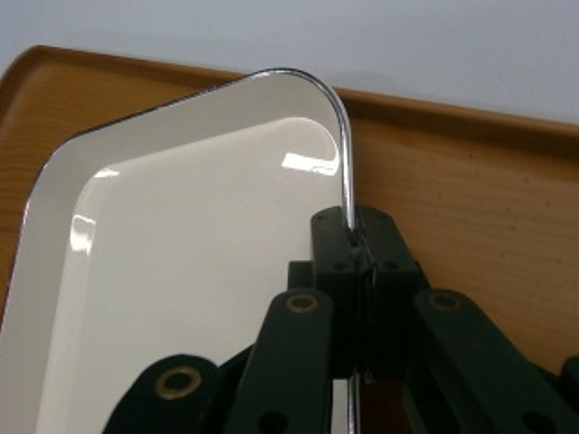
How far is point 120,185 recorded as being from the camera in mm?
183

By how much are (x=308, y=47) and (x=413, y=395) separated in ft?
0.426

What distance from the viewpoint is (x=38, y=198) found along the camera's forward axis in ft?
0.608

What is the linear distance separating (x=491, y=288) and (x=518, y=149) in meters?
0.038

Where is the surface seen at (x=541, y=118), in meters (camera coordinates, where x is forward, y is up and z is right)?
(0.095, 0.025, 0.064)

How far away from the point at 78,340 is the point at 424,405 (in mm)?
155

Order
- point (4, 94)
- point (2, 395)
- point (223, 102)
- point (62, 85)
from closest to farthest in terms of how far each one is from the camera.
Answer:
point (223, 102) → point (2, 395) → point (62, 85) → point (4, 94)

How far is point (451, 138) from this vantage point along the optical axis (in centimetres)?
11.1

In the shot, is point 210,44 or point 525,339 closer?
point 525,339

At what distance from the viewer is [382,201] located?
0.390 ft

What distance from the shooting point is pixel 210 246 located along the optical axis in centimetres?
14.1

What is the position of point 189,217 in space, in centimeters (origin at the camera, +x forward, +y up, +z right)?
(15.5, 0.0, -3.8)

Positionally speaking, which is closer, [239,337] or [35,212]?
[239,337]

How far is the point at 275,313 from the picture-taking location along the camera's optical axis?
0.068m

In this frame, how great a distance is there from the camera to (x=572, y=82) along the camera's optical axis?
0.334 ft

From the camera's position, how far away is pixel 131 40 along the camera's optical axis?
0.222 m

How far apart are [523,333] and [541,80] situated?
70 millimetres
